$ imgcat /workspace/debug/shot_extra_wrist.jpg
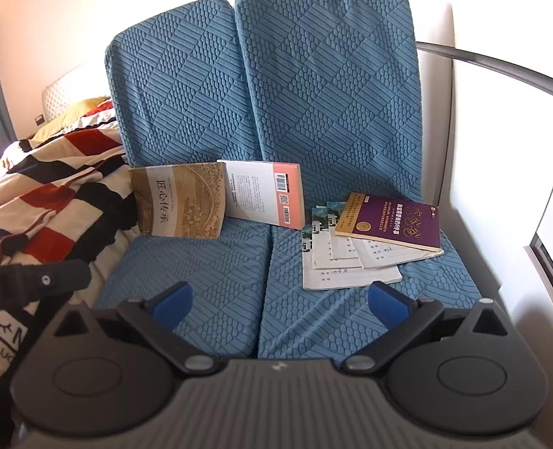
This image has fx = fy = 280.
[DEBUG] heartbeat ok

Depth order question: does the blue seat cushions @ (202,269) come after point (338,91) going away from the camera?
yes
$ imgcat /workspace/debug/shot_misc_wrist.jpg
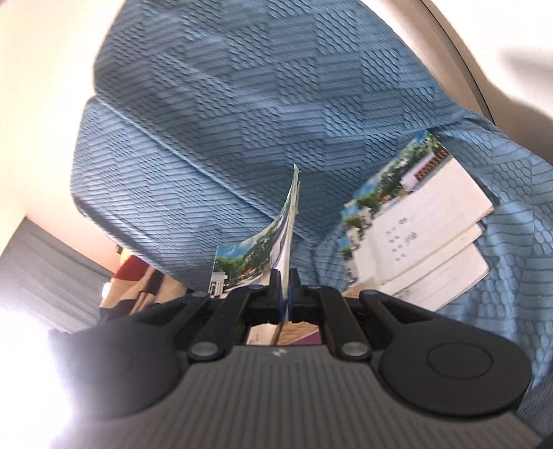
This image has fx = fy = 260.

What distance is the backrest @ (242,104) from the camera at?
30.5 cm
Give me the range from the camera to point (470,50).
24.0 cm
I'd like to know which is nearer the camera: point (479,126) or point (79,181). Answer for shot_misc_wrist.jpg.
point (479,126)
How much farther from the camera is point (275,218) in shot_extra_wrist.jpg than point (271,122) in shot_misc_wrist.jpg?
29.4 cm
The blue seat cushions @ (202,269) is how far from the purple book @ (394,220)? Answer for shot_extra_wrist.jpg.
42.1 cm
